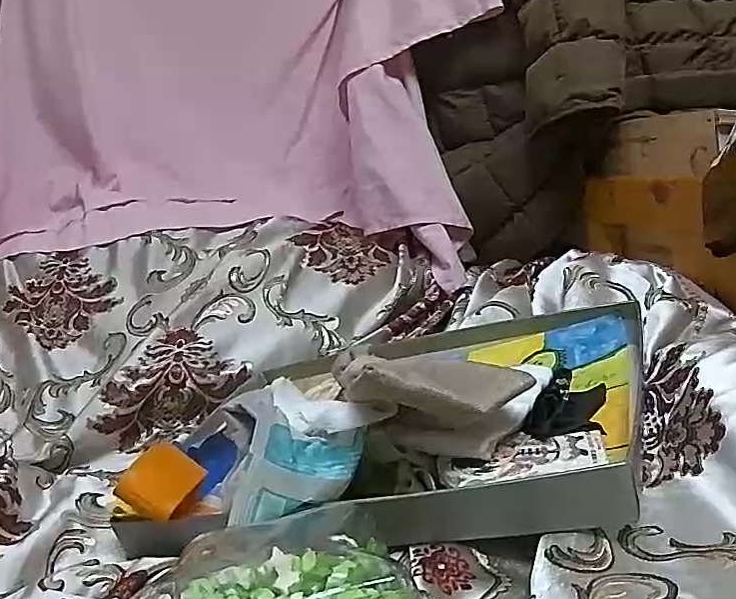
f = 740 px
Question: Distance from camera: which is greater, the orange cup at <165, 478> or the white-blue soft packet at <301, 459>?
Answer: the orange cup

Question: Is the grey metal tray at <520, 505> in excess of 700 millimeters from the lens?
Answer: no

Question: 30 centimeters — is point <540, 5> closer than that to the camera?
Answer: no

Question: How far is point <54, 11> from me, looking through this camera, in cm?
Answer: about 114.3 centimeters

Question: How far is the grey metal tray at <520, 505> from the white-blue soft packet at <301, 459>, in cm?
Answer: about 12.0 centimeters

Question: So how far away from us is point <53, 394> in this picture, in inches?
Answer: about 27.9 inches

